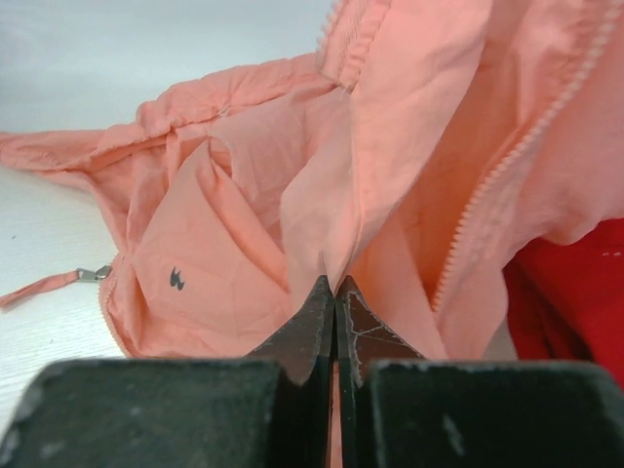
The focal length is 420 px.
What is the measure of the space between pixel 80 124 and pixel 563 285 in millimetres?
469

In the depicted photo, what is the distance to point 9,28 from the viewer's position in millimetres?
473

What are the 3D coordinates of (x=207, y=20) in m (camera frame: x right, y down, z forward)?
(-0.128, -0.262, 0.526)

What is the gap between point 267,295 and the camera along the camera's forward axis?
31.4 cm

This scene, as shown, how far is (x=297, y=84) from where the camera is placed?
1.541 ft

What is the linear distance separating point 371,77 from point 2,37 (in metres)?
0.51

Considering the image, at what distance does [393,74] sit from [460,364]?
4.03 inches

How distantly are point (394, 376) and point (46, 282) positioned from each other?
391 millimetres

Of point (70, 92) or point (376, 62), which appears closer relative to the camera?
point (376, 62)

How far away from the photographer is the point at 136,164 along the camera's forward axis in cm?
40.0

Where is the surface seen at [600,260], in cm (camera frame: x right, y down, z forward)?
(24.1, 2.2, 33.5)

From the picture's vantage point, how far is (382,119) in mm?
123

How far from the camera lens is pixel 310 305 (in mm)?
111

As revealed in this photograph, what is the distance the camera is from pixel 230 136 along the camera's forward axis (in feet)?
1.22

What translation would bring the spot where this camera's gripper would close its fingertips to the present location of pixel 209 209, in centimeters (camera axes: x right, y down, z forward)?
(-8.7, -3.6, 18.0)

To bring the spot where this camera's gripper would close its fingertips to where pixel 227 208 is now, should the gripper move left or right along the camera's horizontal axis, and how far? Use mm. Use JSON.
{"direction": "left", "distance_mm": 73}

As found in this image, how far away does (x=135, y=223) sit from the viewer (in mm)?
361

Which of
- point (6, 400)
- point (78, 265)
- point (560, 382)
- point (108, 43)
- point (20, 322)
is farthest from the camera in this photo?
point (108, 43)

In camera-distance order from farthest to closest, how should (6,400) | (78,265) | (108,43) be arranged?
(108,43), (78,265), (6,400)

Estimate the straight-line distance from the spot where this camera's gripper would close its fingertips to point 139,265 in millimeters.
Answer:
234

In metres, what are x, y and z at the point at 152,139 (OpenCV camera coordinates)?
(-0.151, -0.090, 0.413)

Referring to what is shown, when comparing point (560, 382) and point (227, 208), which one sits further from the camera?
point (227, 208)

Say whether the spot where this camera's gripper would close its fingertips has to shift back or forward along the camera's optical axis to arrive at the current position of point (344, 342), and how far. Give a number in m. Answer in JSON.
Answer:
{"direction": "back", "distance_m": 0.062}

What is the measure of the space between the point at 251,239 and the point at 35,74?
1.042 feet

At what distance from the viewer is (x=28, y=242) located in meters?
0.37

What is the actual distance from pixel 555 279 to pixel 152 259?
1.067 feet

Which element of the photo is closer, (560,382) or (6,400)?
(560,382)
